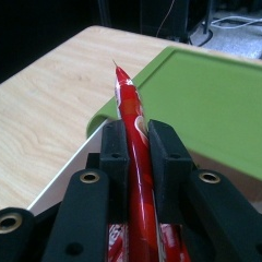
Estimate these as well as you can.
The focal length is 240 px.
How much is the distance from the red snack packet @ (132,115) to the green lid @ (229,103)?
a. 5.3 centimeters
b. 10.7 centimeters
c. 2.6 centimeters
b.
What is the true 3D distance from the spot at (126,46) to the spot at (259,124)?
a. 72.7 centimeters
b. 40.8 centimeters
b.
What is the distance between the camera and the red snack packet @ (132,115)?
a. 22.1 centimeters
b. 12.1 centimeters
b.
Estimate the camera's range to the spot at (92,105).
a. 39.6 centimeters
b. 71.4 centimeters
a.
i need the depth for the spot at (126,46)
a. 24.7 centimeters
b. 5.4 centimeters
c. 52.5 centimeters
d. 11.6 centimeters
c.
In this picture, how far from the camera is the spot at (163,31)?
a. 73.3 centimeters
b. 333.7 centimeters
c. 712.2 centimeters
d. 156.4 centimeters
d.
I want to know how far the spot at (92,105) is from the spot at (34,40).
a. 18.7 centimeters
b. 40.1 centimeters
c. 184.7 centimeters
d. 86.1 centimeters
d.
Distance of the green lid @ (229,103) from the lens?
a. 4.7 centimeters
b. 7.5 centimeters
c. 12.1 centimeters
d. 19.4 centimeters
d.
